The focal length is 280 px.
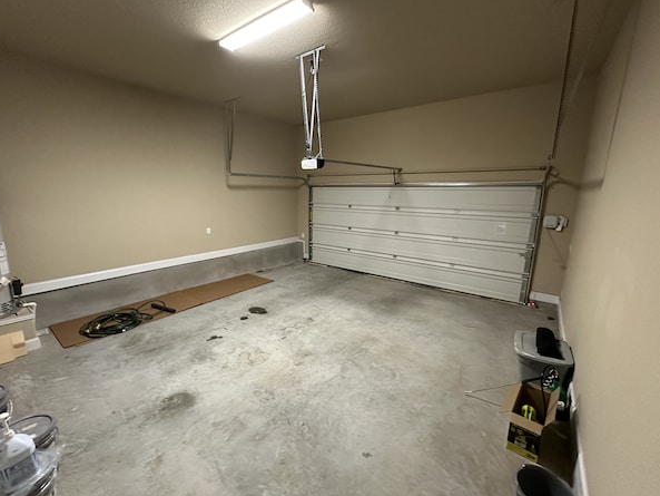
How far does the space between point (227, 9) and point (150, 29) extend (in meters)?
0.83

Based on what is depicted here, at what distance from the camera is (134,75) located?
11.4ft

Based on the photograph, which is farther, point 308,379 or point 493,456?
point 308,379

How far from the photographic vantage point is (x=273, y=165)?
236 inches

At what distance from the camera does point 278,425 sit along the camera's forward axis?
195 centimetres

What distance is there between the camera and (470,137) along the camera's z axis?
14.7ft

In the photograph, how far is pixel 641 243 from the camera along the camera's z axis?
4.25 feet

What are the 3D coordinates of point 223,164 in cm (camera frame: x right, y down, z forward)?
(-195, -151, 504)

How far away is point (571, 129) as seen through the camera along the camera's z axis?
377 centimetres

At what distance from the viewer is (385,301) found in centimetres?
437

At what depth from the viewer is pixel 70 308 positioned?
343cm

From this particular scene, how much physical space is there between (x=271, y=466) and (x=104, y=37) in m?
3.85

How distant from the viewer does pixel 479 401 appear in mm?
2253

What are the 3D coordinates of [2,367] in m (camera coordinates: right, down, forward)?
(-3.00, 1.09, 2.48)

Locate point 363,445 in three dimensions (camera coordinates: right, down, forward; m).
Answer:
(0.21, 1.27, 1.83)

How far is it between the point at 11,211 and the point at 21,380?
6.22 ft

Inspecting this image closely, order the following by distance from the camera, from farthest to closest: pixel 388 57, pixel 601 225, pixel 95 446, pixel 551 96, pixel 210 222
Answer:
pixel 210 222
pixel 551 96
pixel 388 57
pixel 601 225
pixel 95 446

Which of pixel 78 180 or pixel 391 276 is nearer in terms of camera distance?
pixel 78 180

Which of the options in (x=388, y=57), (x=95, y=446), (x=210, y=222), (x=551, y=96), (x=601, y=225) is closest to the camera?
(x=95, y=446)

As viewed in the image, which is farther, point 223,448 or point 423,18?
point 423,18

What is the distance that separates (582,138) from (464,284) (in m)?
2.49

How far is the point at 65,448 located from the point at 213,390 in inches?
35.5

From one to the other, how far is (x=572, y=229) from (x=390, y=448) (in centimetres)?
373
